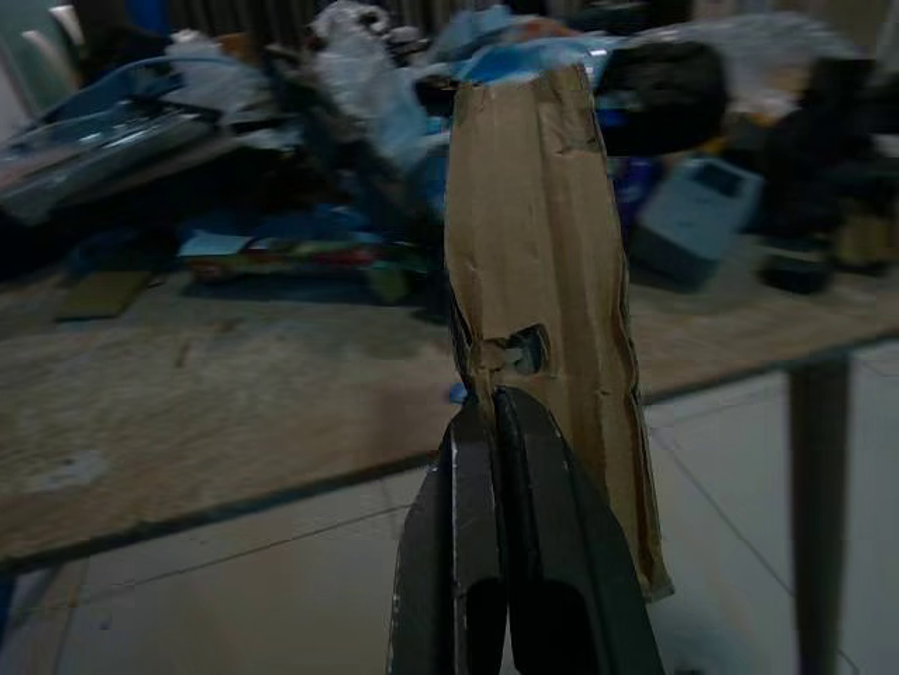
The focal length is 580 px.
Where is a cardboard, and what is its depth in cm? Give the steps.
Pixel: (535, 256)
Edge pixels: (457, 353), (628, 330)
Apparent size = √((628 - 457)² + (353 - 330)²) = 173 px
Real size ≈ 3.9 cm
Depth = focal length × real size / apparent size = 580 × 3.9 / 173 = 13.1 cm
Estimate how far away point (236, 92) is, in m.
0.449
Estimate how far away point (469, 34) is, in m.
0.417
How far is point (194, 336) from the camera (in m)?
0.303
